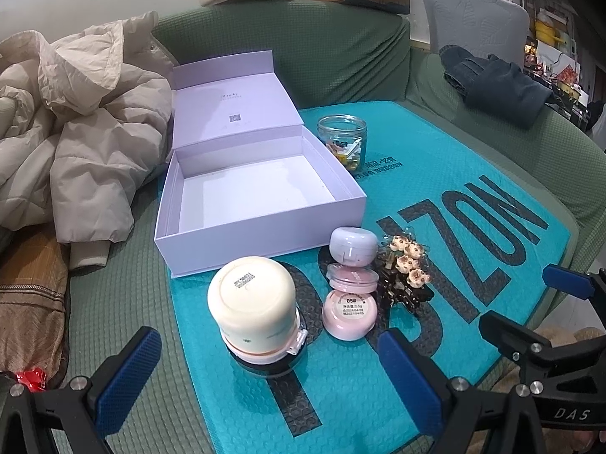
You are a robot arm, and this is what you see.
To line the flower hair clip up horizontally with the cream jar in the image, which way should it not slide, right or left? Right
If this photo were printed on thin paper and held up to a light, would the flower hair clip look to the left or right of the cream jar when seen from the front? Right
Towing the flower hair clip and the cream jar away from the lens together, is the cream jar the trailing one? Yes
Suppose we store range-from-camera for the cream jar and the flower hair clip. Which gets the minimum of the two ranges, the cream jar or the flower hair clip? The cream jar
